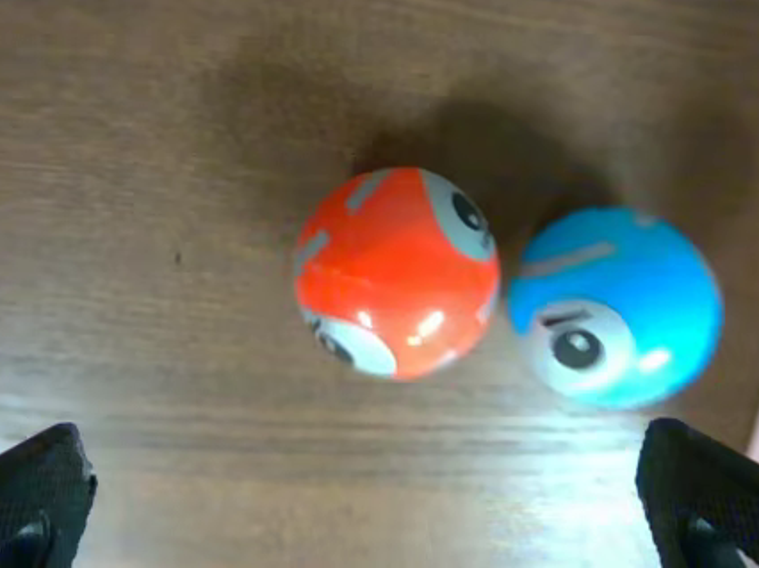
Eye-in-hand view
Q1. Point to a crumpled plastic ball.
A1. No crumpled plastic ball in view.

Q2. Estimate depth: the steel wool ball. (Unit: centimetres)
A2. Not in this picture.

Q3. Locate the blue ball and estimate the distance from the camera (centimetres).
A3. x=617, y=305, 15.0 centimeters

